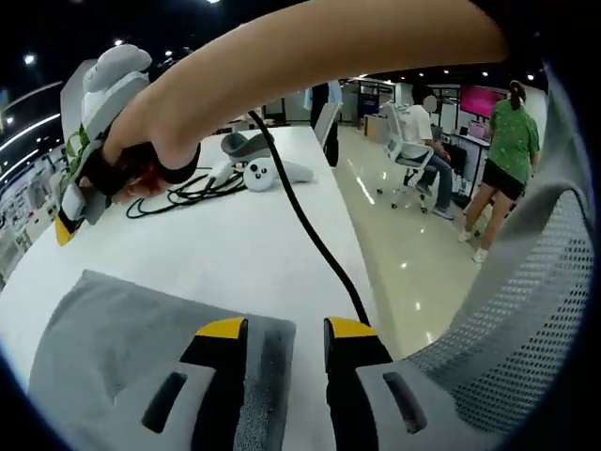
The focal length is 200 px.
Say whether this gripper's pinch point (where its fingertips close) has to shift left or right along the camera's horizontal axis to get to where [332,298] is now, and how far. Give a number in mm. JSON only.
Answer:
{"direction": "right", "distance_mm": 36}

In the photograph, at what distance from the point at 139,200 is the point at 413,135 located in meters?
1.97

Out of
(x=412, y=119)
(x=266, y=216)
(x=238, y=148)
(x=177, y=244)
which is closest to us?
(x=177, y=244)

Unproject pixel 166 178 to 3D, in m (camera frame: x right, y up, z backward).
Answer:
(-0.107, 0.040, -0.135)

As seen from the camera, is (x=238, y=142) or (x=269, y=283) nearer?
(x=269, y=283)

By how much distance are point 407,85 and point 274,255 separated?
7243 mm

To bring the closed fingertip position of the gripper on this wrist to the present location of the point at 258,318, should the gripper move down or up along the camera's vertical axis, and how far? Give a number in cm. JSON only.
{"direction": "down", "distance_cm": 2.6}

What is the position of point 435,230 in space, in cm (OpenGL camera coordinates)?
(126.5, -2.6, -149.2)

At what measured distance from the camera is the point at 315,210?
0.30m

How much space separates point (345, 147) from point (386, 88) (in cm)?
339.1

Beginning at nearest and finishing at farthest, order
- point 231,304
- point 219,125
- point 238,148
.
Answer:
point 219,125, point 231,304, point 238,148

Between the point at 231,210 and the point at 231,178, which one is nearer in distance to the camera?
the point at 231,210

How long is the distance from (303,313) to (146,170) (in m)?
0.18

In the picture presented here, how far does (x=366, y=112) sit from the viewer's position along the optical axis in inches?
201.73

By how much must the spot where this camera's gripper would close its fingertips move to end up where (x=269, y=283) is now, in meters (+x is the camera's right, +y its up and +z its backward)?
(-0.023, -0.004, -0.066)

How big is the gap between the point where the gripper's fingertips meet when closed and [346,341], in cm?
4.9

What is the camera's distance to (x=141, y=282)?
7.17 inches

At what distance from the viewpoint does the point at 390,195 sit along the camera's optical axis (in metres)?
2.04

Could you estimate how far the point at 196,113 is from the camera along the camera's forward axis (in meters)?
0.08

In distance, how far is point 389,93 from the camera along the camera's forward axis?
15.465 ft

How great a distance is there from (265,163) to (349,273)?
266mm

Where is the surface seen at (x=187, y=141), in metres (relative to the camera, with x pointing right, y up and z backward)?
(-0.065, 0.052, -0.099)

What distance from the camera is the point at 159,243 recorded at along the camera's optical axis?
0.807 ft

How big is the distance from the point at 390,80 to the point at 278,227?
7.29 metres

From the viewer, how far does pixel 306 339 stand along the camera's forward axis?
139 mm

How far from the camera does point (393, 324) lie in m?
0.88

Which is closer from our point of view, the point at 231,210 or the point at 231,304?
the point at 231,304
